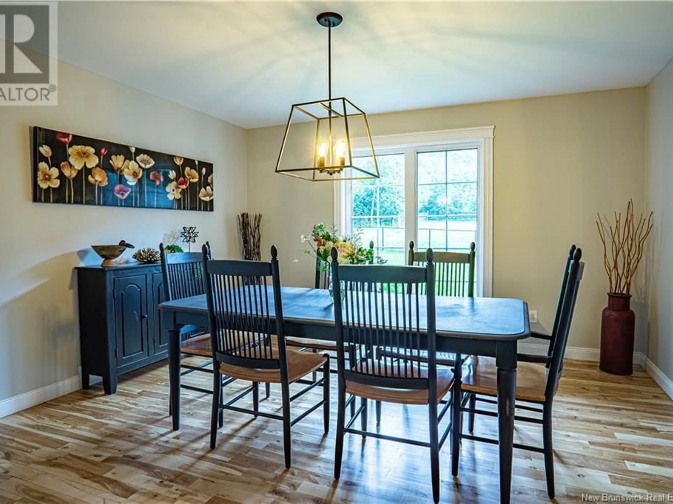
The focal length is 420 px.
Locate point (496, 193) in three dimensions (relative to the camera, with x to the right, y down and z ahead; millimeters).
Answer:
(1596, -578, 4114)

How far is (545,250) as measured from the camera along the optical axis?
3.97 metres

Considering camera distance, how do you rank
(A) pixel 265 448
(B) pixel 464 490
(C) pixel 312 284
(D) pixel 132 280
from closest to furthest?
(B) pixel 464 490
(A) pixel 265 448
(D) pixel 132 280
(C) pixel 312 284

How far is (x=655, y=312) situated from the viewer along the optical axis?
3440mm

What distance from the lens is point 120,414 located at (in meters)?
2.90

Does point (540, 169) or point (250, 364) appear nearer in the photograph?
point (250, 364)

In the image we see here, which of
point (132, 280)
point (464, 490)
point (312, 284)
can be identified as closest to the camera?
point (464, 490)

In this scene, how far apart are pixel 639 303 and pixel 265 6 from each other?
3.88 metres

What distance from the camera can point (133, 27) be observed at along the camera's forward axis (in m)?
2.64

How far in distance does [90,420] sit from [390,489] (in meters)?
2.06

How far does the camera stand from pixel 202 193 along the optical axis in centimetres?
456

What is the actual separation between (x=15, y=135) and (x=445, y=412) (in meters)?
3.32

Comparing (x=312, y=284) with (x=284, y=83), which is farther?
(x=312, y=284)

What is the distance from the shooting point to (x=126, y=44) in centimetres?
289

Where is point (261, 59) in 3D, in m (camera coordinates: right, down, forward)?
(-0.55, -1.44, 3.13)

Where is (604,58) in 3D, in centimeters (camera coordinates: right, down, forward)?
(200, -144, 305)

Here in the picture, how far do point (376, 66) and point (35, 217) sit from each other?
9.05ft

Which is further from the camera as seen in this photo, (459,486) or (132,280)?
(132,280)

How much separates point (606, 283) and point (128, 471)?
4.01 m

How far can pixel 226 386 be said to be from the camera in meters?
3.46

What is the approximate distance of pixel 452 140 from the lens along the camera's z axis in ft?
13.9

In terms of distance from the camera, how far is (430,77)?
3458 millimetres

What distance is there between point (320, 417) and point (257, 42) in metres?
2.58
